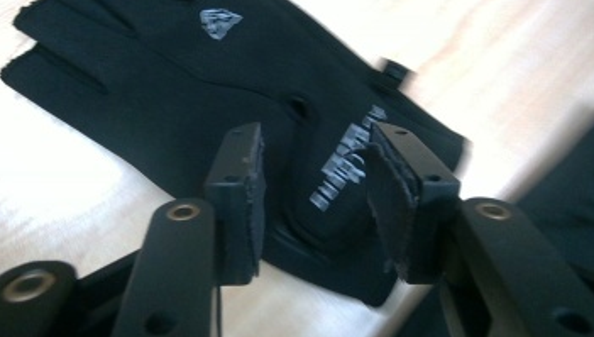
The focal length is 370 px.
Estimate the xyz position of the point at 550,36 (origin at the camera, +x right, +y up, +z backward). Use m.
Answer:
(0.141, 0.073, -0.203)

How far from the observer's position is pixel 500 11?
20.0 centimetres

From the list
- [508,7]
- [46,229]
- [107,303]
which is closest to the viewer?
[107,303]

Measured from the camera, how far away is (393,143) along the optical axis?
0.308 feet

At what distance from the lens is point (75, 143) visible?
0.487 ft

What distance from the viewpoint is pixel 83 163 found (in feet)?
0.485

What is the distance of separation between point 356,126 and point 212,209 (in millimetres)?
98

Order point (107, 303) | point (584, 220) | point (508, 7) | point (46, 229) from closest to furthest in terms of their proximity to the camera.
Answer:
point (107, 303) < point (46, 229) < point (584, 220) < point (508, 7)

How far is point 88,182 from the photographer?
147 millimetres

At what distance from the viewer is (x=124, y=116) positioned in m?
0.147

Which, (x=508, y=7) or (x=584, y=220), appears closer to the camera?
(x=584, y=220)

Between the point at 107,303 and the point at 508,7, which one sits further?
the point at 508,7

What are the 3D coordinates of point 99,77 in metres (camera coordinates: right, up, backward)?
(-0.081, 0.038, -0.147)

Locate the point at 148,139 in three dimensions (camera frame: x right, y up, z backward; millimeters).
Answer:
(-60, 12, -147)

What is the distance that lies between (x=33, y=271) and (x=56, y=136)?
109mm

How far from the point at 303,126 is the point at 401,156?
0.075 m

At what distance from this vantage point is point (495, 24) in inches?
7.80

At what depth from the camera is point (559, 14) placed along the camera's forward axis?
0.207 metres

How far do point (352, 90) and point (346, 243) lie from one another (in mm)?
67

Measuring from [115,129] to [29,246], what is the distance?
5.6cm

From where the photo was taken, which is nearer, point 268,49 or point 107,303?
point 107,303

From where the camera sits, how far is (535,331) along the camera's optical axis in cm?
4.9

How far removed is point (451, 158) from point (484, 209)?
96 mm
